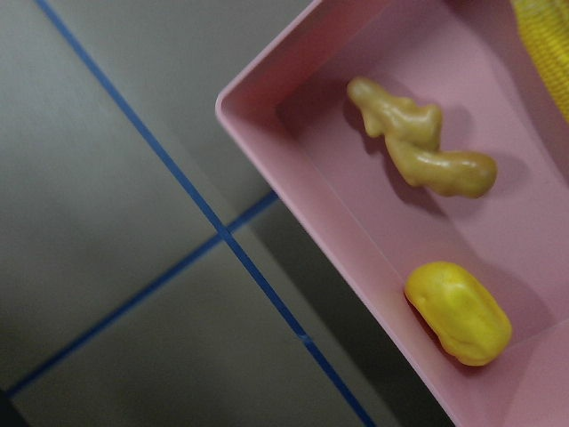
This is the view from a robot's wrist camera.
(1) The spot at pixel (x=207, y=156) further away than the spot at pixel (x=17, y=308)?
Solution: No
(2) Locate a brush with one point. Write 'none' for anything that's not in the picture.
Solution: none
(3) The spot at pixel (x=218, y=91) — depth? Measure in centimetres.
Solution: 38.3 cm
